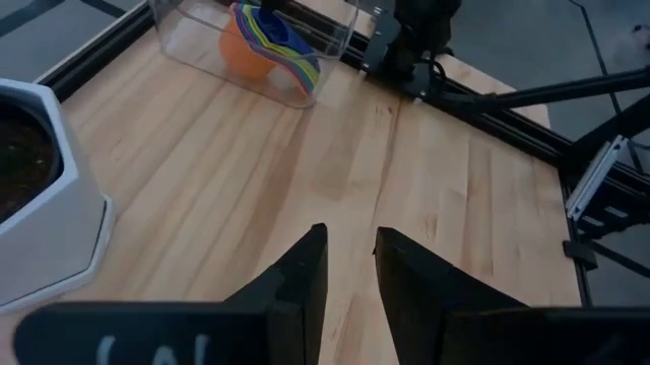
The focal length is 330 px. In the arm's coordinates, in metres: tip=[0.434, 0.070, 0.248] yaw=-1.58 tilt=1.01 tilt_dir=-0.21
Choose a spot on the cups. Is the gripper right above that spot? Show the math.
Cups: pixel (270, 46)
Where the gripper would land: (256, 358)
Offset right in the picture ≈ -0.039 m (as if seen from straight overhead; perspective puts the point's pixel right of the landing spot)
Offset up in the picture ≈ 0.347 m
Picture right, in the arm's axes = (cos(yaw), sin(yaw)) = (cos(-1.58), sin(-1.58)) = (-0.009, -1.000)
Picture up, in the arm's axes = (-sin(yaw), cos(yaw)) = (1.000, -0.009)
Move = offset right × picture right + offset up × picture up = -0.039 × (-0.009, -1.000) + 0.347 × (1.000, -0.009) = (0.347, 0.036) m
Target = tip + move = (0.434, 0.070) + (0.347, 0.036) = (0.781, 0.106) m
Length of the move = √(0.347² + 0.036²) = 0.349 m
Lined up (within 0.02 m)? 0.349 ≥ 0.02, so no
